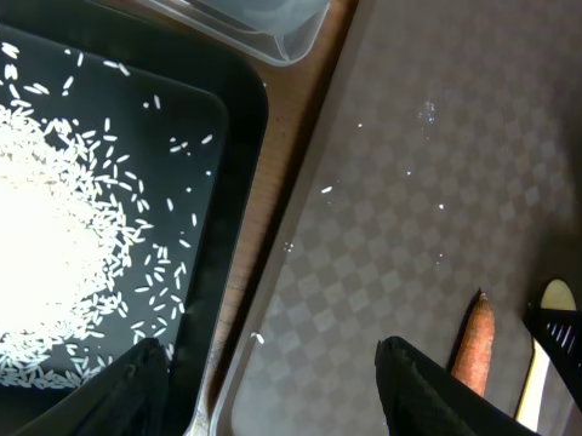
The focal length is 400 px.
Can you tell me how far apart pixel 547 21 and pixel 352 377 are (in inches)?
10.78

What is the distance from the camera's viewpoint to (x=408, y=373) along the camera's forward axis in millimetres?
78

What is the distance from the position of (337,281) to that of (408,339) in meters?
0.07

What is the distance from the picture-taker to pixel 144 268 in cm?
20.1

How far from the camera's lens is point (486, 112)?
26.7 centimetres

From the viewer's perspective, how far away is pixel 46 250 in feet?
0.60

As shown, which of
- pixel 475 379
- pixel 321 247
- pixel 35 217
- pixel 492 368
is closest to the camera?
pixel 35 217

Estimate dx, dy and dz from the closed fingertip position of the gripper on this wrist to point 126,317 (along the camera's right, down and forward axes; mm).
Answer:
(-79, 18, 105)

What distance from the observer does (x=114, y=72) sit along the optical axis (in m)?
0.19

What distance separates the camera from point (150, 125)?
0.20 m

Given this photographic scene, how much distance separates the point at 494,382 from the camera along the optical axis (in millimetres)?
291

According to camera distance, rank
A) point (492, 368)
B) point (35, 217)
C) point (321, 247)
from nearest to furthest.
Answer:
point (35, 217), point (321, 247), point (492, 368)

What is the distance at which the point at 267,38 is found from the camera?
209 mm

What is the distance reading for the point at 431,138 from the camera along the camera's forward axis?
0.25m

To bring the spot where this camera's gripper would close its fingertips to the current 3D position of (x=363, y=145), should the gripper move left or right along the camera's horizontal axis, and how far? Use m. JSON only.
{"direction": "right", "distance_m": 0.049}

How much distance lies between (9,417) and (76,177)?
116 millimetres

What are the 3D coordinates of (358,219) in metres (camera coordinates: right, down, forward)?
(0.040, 0.001, 0.241)

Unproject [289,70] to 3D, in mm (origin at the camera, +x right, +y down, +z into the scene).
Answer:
(-1, -82, 219)

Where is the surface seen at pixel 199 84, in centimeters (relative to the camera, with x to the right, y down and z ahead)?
(-4.7, -6.8, 19.8)

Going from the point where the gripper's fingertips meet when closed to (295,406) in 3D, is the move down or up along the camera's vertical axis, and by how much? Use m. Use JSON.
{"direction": "down", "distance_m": 0.081}

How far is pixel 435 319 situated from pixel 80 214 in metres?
0.23

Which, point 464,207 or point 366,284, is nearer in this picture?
point 366,284

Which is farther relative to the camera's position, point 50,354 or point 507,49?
point 507,49

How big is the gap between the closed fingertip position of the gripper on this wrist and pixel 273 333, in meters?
0.14

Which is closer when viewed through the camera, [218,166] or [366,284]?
[218,166]

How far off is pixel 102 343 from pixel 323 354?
12.6cm

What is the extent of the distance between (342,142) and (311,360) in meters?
0.13
